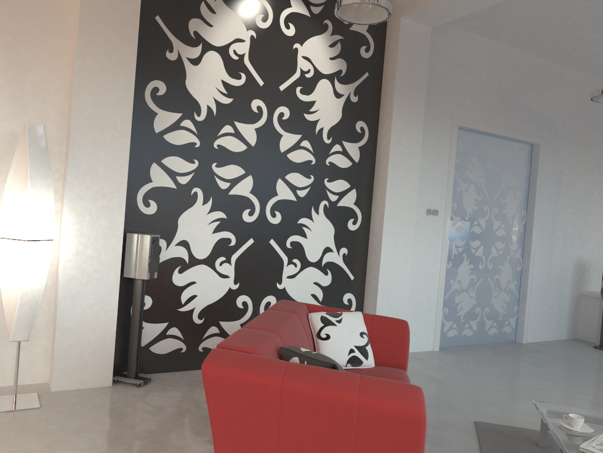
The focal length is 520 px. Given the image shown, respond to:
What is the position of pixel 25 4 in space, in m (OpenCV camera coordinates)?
(-1.88, -1.51, 3.56)

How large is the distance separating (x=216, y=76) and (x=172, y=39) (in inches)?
17.2

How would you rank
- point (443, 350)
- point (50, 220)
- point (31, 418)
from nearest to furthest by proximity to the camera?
point (31, 418)
point (50, 220)
point (443, 350)

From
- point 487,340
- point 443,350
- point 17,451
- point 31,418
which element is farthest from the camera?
point 487,340

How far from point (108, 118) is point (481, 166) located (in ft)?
13.8

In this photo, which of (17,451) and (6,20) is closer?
(17,451)

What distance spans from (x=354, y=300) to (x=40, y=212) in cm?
295

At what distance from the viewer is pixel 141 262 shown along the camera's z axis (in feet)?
12.5

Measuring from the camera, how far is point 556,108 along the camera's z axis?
6584 mm

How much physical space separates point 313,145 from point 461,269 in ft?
8.02

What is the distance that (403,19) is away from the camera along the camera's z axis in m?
4.98

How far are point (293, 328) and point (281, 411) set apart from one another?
3.07 ft

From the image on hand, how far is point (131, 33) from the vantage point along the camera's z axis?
147 inches

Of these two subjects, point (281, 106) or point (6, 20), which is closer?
point (6, 20)

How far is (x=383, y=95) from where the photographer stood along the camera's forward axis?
16.8 feet

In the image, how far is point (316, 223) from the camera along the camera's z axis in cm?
485

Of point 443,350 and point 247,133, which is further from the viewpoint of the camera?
point 443,350

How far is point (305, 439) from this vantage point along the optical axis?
2.11 metres

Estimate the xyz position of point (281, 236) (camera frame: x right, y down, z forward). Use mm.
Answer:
(-176, 87, 4672)

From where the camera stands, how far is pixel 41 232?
10.8 ft

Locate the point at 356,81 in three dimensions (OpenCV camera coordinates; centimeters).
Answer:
(53, -139, 499)

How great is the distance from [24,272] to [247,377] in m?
1.87

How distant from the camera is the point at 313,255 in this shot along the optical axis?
485 cm
